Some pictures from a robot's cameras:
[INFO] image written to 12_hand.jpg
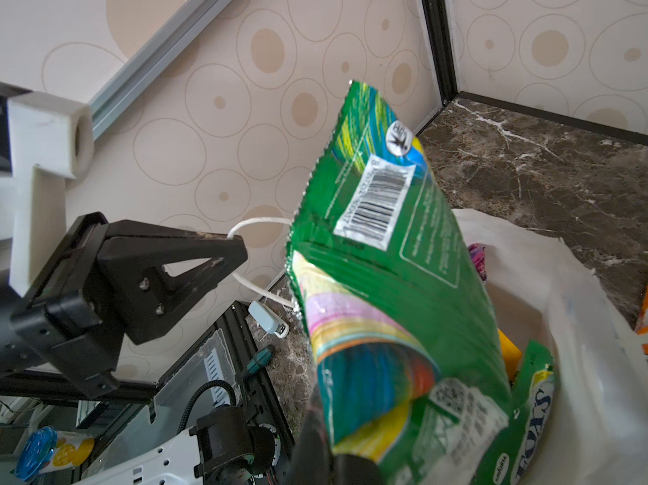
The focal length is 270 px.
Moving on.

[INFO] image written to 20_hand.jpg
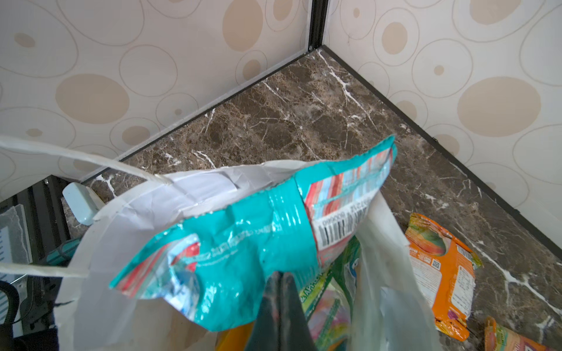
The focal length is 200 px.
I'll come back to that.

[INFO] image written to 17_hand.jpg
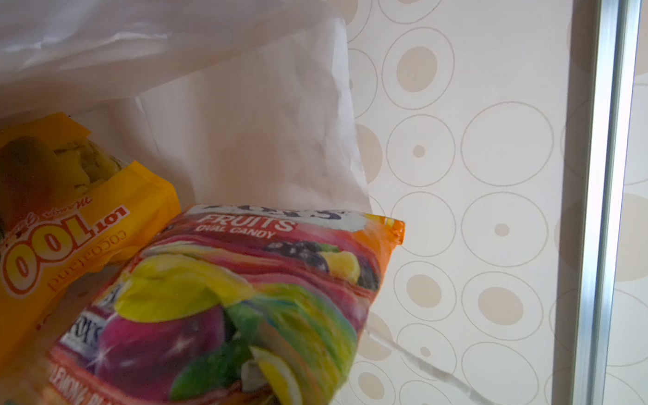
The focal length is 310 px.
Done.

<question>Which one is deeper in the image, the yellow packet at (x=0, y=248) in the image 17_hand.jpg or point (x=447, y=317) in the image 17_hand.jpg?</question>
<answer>From the camera's viewpoint, the farther of point (x=447, y=317) in the image 17_hand.jpg and the yellow packet at (x=0, y=248) in the image 17_hand.jpg is point (x=447, y=317) in the image 17_hand.jpg.</answer>
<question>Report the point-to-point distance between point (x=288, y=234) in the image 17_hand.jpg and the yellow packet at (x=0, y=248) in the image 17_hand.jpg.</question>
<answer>Point (x=288, y=234) in the image 17_hand.jpg and the yellow packet at (x=0, y=248) in the image 17_hand.jpg sit about 16.0 centimetres from each other.</answer>
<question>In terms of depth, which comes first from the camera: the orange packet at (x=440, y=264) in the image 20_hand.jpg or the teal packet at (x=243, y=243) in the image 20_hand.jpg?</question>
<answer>Of the teal packet at (x=243, y=243) in the image 20_hand.jpg and the orange packet at (x=440, y=264) in the image 20_hand.jpg, the one nearer the lens is the teal packet.</answer>
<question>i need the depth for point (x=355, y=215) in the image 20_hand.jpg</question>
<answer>From the lens, point (x=355, y=215) in the image 20_hand.jpg is about 9.1 centimetres away.</answer>
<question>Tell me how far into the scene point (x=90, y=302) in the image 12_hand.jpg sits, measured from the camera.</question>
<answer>Judging by eye, point (x=90, y=302) in the image 12_hand.jpg is 13.8 centimetres from the camera.</answer>
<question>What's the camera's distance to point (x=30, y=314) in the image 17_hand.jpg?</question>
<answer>The range from the camera to point (x=30, y=314) in the image 17_hand.jpg is 14.0 centimetres.</answer>
